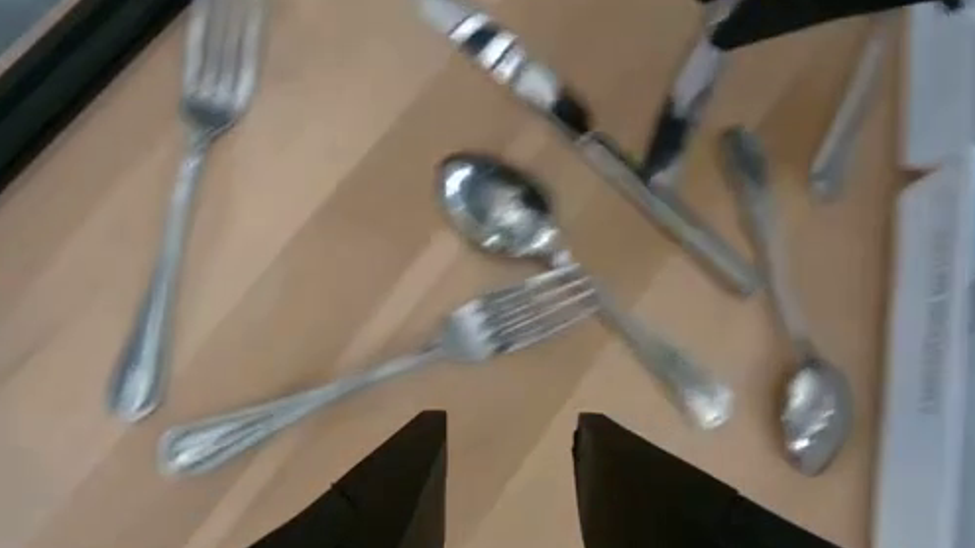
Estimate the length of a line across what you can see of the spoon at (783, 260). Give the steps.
True size: about 16.9 cm
Endpoints: (758, 141), (827, 465)
Size in pixels = sqrt((827 - 758)^2 + (465 - 141)^2) = 331 px
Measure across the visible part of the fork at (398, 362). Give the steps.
True size: about 20.2 cm
Endpoints: (159, 455), (590, 288)
Size in pixels = sqrt((590 - 159)^2 + (455 - 288)^2) = 462 px
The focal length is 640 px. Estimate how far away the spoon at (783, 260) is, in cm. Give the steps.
Distance = focal length * true size / size in pixels = 640 * 16.9 / 331 = 32.7 cm
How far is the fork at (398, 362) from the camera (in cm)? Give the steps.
Distance = focal length * true size / size in pixels = 640 * 20.2 / 462 = 28.0 cm
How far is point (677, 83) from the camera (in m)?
0.321
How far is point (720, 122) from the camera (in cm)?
32.4
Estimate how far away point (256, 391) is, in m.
0.266
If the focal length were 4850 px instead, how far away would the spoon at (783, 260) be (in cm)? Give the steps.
Distance = focal length * true size / size in pixels = 4850 * 16.9 / 331 = 247.6 cm
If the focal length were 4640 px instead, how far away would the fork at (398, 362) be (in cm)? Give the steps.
Distance = focal length * true size / size in pixels = 4640 * 20.2 / 462 = 202.9 cm
